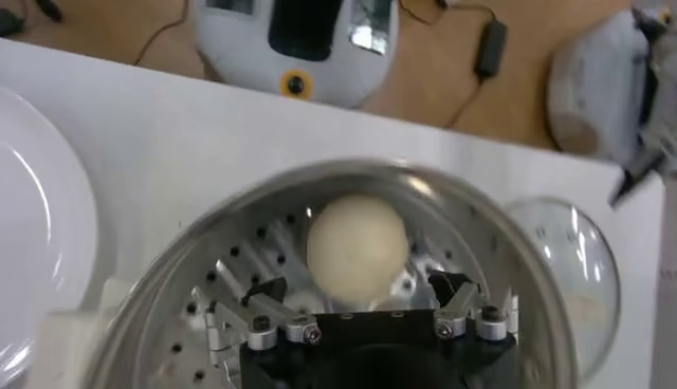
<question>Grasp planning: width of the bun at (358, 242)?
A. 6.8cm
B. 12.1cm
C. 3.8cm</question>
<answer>A. 6.8cm</answer>
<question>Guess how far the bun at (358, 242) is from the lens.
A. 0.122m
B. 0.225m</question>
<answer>B. 0.225m</answer>
